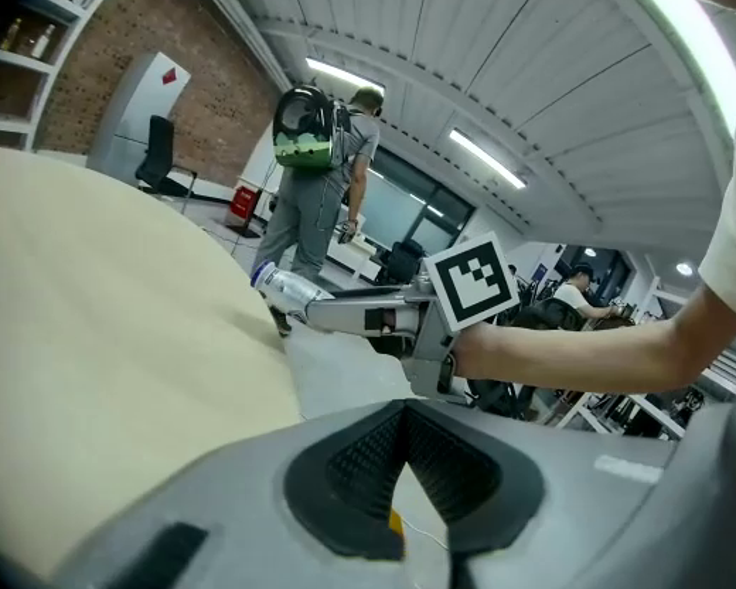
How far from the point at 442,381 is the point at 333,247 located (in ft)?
14.427

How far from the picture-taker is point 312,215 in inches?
52.49

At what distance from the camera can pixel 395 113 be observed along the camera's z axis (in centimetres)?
306.9

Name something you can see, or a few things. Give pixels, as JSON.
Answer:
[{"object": "wrapper", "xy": [392, 518]}, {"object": "bottle", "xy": [280, 283]}]

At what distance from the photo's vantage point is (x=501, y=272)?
149mm

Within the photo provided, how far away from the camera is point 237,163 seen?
3.688 meters

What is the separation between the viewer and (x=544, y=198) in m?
2.616

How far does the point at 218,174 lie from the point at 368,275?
360.2cm

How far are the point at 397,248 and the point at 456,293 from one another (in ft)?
9.985

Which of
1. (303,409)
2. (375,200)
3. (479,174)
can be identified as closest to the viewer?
(303,409)

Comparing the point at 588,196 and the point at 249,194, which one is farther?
the point at 249,194

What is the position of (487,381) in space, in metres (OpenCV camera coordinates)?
(0.741, 0.556, 1.154)

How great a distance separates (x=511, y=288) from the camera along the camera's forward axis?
147 millimetres

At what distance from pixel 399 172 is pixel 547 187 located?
9.470ft

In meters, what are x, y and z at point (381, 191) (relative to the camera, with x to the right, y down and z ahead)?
(0.247, -2.194, 4.302)

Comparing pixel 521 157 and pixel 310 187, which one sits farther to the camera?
pixel 521 157

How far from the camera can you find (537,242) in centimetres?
391.9

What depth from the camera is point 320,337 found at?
5.673 feet
